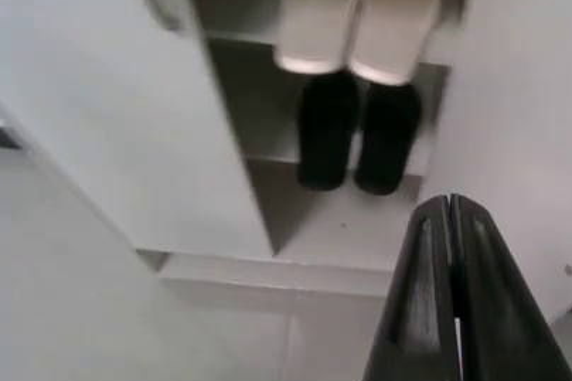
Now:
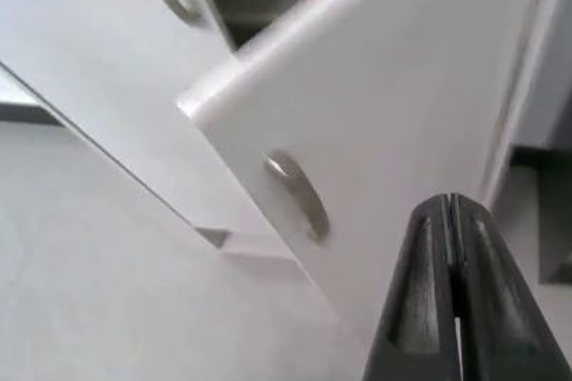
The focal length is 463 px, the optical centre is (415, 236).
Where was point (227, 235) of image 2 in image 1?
[167, 257]
